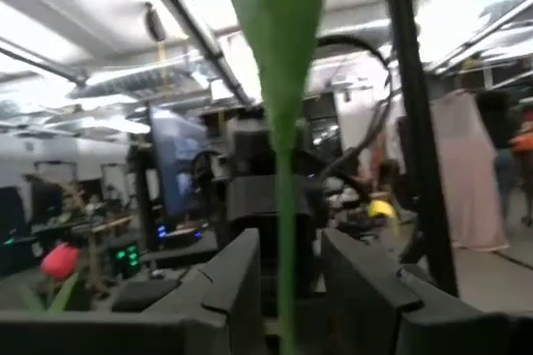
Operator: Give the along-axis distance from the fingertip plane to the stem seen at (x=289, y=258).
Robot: Roughly 9 mm
